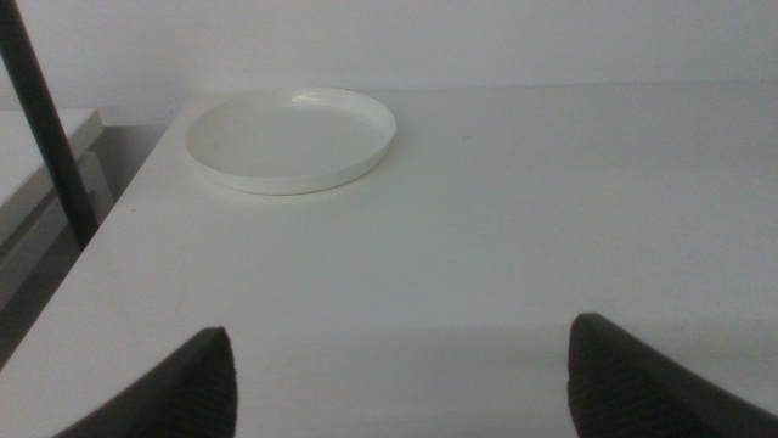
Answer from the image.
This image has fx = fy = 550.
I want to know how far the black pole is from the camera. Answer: 37.9 centimetres
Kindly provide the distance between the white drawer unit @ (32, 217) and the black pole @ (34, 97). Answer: 13.0 centimetres
